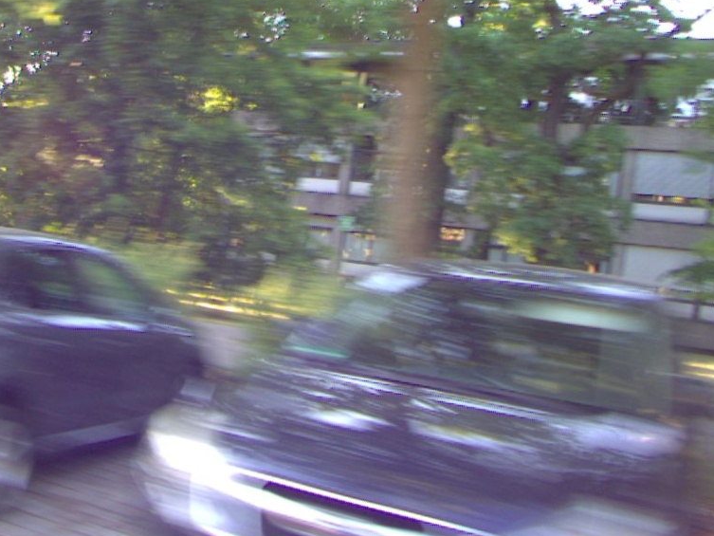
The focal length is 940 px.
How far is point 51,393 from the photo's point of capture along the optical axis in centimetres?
506

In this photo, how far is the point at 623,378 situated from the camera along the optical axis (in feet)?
16.2

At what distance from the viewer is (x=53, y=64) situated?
17864 mm

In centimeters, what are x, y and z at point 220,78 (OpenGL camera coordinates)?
(-248, 332, -1688)

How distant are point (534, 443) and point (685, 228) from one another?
129ft

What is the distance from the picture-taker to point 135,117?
1934 cm

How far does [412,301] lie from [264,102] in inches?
519

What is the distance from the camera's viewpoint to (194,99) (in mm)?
17054

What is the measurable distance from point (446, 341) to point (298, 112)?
1236cm

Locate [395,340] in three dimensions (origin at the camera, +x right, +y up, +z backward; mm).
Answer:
(198, -385, -5394)

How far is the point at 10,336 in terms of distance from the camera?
467 cm

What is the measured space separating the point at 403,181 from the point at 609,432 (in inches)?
180

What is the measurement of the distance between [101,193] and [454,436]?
1547 cm

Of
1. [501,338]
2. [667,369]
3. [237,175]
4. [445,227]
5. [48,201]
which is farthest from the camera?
[445,227]

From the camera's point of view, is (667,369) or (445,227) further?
(445,227)

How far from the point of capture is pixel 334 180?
45.8 m

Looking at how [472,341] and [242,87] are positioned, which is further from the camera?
[242,87]

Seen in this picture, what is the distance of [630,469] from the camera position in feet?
10.6

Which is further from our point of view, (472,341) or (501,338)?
(501,338)

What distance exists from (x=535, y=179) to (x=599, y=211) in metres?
2.01

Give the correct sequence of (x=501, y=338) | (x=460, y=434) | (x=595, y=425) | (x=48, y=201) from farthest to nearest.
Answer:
(x=48, y=201), (x=501, y=338), (x=595, y=425), (x=460, y=434)

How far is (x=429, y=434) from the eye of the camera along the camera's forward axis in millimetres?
3253

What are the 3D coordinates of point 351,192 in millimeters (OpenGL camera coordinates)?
(-391, 3485, -45458)
